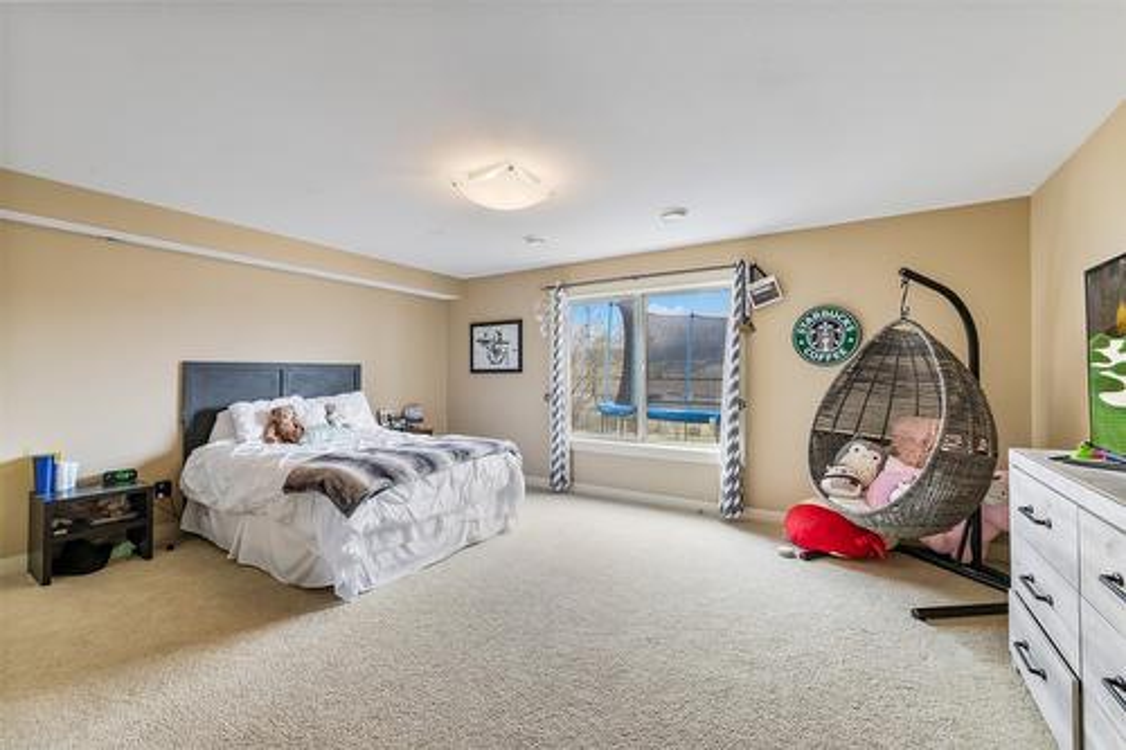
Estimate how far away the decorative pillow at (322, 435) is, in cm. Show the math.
Endpoints: (300, 439), (352, 434)
Physical size ≈ 41.9 cm
Size in the image = √((352 − 300)² + (439 − 434)²) = 52 px
Focal length ≈ 490 px
Depth = focal length × physical size / size in the image = 490 × 41.9 / 52 = 394.8 cm
